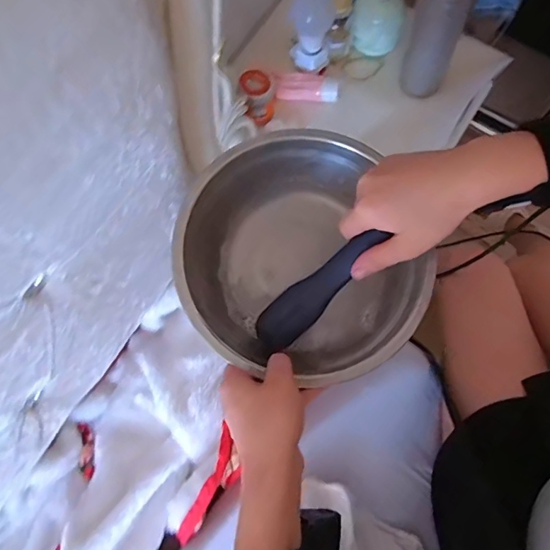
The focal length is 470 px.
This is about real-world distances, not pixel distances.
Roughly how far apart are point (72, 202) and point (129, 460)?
297 millimetres

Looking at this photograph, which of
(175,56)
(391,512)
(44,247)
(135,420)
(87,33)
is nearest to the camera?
(87,33)

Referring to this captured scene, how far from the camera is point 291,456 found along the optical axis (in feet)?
1.045

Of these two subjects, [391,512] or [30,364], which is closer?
[30,364]

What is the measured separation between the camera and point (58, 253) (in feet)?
1.250

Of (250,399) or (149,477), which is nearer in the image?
(250,399)

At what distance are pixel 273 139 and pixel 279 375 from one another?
210 mm

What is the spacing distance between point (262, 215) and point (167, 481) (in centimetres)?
29.6

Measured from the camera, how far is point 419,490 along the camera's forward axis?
500 millimetres

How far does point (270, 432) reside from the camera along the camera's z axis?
31.9 centimetres

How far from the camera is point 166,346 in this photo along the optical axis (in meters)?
0.558

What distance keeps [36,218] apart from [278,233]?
0.215 meters

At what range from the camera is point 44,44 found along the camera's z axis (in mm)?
274

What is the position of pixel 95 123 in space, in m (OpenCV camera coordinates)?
(-0.124, -0.105, 0.334)

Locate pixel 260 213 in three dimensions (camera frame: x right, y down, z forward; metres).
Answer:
(-0.013, -0.061, 0.469)

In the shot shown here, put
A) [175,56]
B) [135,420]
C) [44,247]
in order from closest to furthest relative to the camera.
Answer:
[44,247]
[175,56]
[135,420]

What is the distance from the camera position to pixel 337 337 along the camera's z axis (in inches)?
17.43

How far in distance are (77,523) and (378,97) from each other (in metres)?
0.670

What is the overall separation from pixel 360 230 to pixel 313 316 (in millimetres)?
90

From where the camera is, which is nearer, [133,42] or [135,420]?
[133,42]

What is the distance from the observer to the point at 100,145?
0.349m

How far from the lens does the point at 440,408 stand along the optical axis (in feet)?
1.719

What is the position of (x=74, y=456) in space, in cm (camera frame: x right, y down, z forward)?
(-23.0, 21.0, 55.9)
